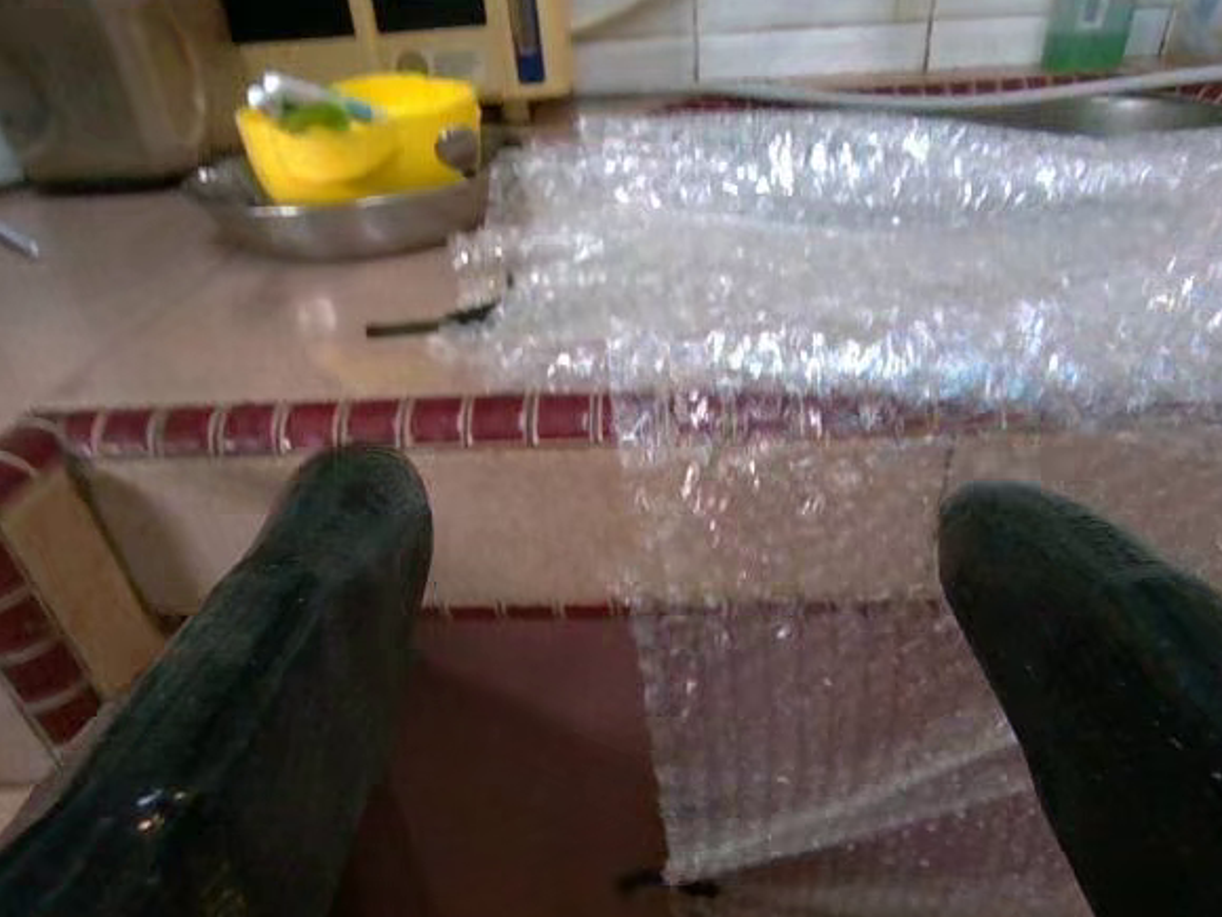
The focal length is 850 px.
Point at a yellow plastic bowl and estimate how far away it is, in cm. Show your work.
Position in the image: (371, 159)
Endpoints: (248, 155), (479, 120)
Size in the image = sqrt((479 - 248)^2 + (155 - 120)^2) = 234 px
Real size: about 10.1 cm
Depth = focal length * real size / size in the image = 850 * 10.1 / 234 = 36.7 cm
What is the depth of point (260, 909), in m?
0.062
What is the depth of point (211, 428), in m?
0.266
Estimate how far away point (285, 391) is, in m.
0.278
